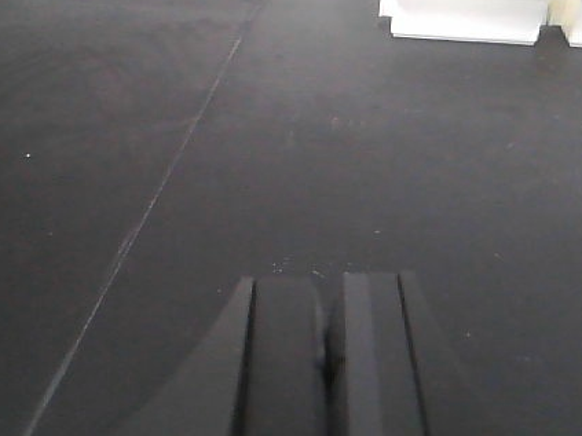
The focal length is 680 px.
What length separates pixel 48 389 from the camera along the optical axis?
0.293 meters

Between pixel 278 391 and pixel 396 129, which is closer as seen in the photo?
pixel 278 391

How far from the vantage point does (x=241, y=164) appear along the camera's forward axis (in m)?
0.427

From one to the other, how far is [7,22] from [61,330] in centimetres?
39.6

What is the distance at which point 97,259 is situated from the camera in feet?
1.170

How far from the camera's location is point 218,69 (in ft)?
1.769

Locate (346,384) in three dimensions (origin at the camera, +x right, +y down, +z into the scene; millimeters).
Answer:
(7, 21, 87)

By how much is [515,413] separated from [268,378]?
0.725 feet

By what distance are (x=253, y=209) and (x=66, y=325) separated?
0.388 ft

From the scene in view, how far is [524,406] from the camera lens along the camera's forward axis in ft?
0.936

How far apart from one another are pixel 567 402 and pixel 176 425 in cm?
24.9

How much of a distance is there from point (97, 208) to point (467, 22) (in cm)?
36.1

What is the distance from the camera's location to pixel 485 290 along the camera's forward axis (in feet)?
1.108

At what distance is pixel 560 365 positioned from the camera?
302 millimetres

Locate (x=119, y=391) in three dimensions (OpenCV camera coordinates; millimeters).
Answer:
(-70, 70, 292)

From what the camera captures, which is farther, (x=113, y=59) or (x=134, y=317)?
(x=113, y=59)

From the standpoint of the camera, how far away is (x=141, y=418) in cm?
8.0

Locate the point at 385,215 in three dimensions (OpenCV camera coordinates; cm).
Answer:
(5.4, -0.2, 38.7)

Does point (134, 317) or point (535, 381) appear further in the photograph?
point (134, 317)

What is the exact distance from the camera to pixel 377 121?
18.63 inches

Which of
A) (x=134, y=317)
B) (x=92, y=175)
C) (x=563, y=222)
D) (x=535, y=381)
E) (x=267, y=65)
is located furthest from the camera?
(x=267, y=65)

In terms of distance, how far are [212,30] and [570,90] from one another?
30.9cm

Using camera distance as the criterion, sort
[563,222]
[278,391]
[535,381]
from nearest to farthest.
[278,391], [535,381], [563,222]
